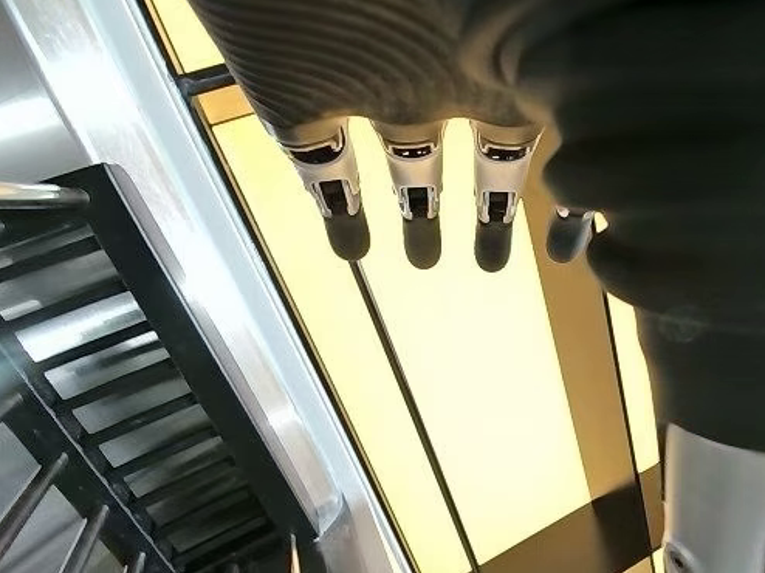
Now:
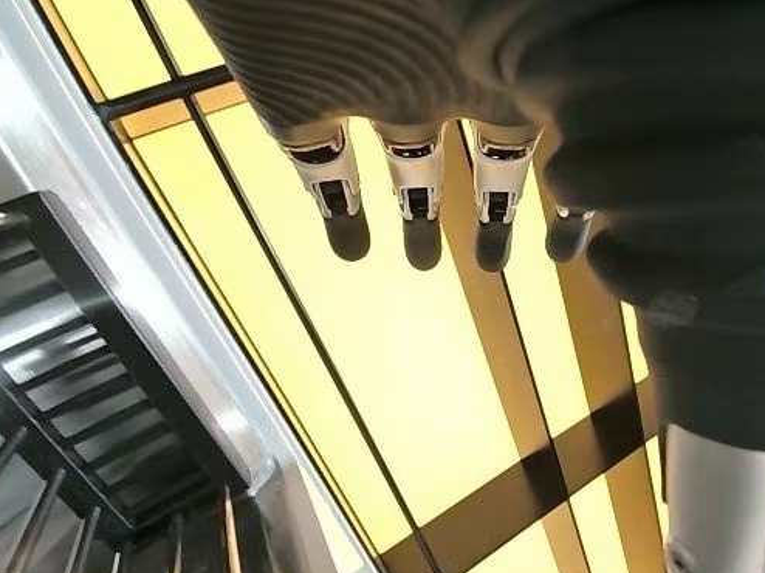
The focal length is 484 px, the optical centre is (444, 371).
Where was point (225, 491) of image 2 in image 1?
[290, 541]
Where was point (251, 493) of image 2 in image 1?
[318, 541]
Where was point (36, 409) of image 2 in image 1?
[82, 431]
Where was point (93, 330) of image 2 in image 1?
[156, 339]
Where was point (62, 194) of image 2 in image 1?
[133, 173]
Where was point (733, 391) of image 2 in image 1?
on the gripper
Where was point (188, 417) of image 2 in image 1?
[255, 449]
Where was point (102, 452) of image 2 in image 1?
[155, 487]
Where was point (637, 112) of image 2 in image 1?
on the gripper
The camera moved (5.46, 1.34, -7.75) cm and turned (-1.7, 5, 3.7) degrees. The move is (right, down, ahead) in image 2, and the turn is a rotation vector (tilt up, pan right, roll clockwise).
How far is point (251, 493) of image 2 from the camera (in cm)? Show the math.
In image 1: (318, 541)
Lens distortion: small
Without the rotation = (318, 541) rotated by (1.7, -5, -3.7) degrees = (284, 538)
Shift in y = 538 - 493 = 45 px
Pixels from centre = 538 - 371 = 167 px
Depth = (focal length * move down - pixels from centre * move ahead) / shift = (484 * 1.34 - 167 * (-7.75)) / 45 = (648.56 - (-1294.25)) / 45 = 1942.81 / 45 = 43.2 cm
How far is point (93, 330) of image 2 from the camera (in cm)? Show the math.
In image 1: (156, 339)
Lens distortion: small
Without the rotation = (156, 339) rotated by (1.7, -5, -3.7) degrees = (93, 343)
Shift in y = 343 - 330 = 13 px
Pixels from centre = 343 - 371 = -28 px
Depth = (focal length * move down - pixels from centre * move ahead) / shift = (484 * 1.34 - (-28) * (-7.75)) / 13 = (648.56 - 217) / 13 = 431.56 / 13 = 33.2 cm
